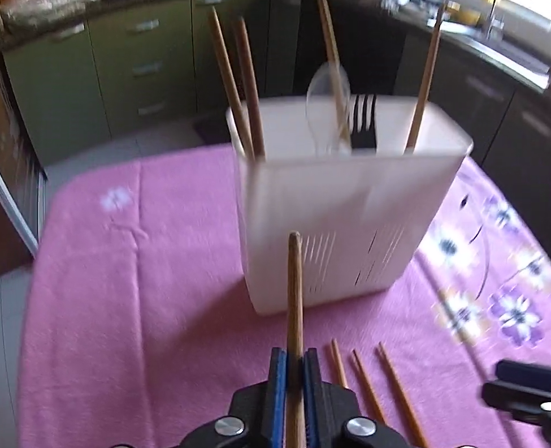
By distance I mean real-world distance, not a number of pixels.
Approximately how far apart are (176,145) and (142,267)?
1.533 m

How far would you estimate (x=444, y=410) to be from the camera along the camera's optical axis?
8.79 inches

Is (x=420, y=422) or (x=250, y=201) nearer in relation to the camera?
(x=250, y=201)

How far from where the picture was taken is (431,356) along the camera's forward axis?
0.258 meters

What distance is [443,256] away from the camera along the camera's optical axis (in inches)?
13.21

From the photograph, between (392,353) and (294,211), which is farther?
(392,353)

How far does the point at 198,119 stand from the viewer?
1835 millimetres

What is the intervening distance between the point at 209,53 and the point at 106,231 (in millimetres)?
1516

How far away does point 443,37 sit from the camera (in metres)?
0.812

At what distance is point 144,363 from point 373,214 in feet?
0.671

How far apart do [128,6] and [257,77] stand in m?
0.821

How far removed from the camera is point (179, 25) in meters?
1.400

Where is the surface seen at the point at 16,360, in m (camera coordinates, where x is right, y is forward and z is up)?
(-0.919, 0.897, -0.431)

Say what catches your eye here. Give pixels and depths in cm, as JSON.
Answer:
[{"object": "pale spoon", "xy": [321, 101], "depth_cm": 21.2}, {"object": "single light bamboo chopstick", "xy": [294, 356], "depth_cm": 11.8}, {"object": "black fork", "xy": [363, 121], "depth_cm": 22.8}]

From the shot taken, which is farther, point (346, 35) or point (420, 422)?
point (346, 35)

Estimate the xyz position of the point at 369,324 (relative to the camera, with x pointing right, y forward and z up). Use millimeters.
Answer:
(80, 279, -84)

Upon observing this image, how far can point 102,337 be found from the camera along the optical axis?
259 millimetres

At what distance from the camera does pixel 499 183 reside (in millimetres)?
820
